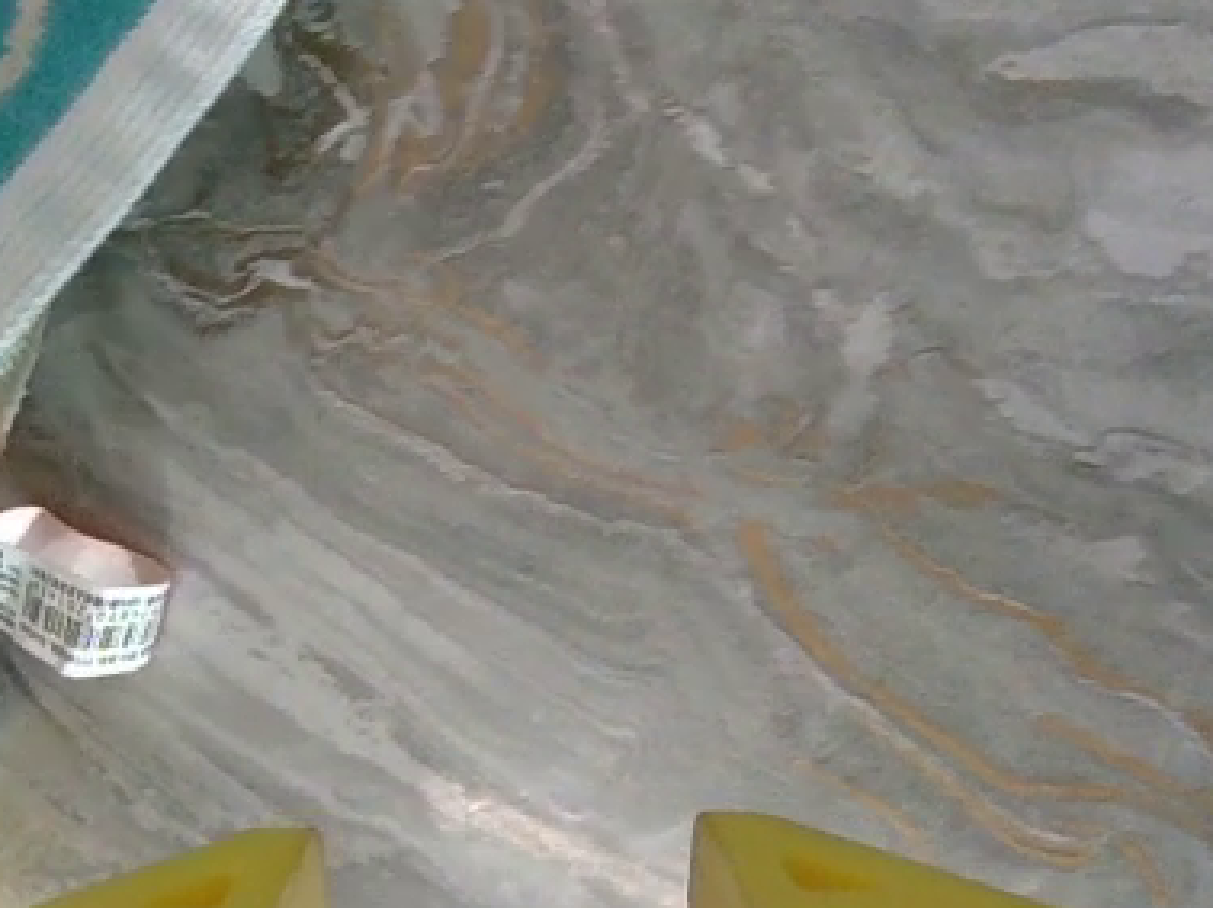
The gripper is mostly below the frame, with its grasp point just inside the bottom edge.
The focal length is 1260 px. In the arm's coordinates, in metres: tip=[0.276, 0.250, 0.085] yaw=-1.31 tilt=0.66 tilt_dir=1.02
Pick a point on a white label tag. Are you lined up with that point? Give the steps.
White label tag: pixel (65, 601)
Going straight down, the gripper lands at: (769, 698)
Error right in the picture ≈ -0.109 m
Error up in the picture ≈ 0.008 m
Picture right, in the arm's axes = (cos(yaw), sin(yaw)) = (cos(-1.31), sin(-1.31)) = (0.258, -0.966)
Picture up, in the arm's axes = (-sin(yaw), cos(yaw)) = (0.966, 0.258)
Move = error right * picture right + error up * picture up = -0.109 * (0.258, -0.966) + 0.008 * (0.966, 0.258) = (-0.020, 0.107) m
New position = tip + move = (0.276, 0.250) + (-0.020, 0.107) = (0.256, 0.357) m
Length of the move = sqrt((-0.020)^2 + 0.107^2) = 0.109 m
Lined up (within 0.02 m)? 0.109 >= 0.02, so no
